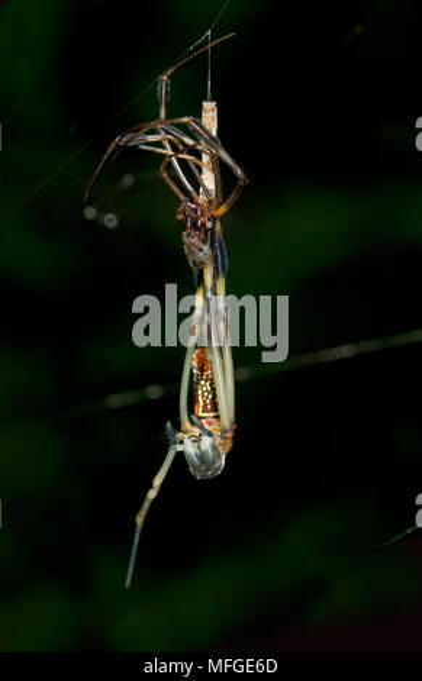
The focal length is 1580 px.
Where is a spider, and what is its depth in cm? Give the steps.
Pixel: (208, 268)
Endpoints: (129, 581), (190, 55)
Size in pixels = sqrt((190 - 129)**2 + (581 - 55)**2) = 530 px
True size ~ 10.0 cm
Depth = focal length * true size / size in pixels = 1580 * 10.0 / 530 = 29.8 cm
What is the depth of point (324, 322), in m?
0.381
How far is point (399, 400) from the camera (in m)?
0.390
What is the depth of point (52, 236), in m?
0.375
